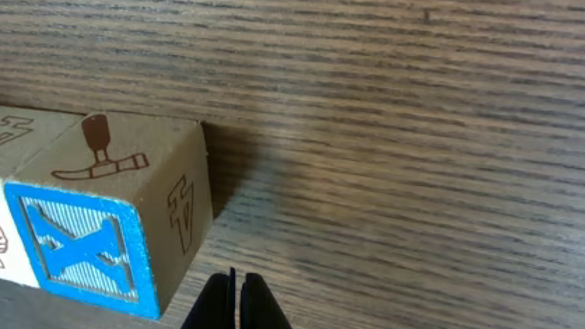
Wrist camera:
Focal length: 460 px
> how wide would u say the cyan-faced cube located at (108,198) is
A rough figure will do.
4 cm.
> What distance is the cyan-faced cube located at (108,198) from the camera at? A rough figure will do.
8 cm.
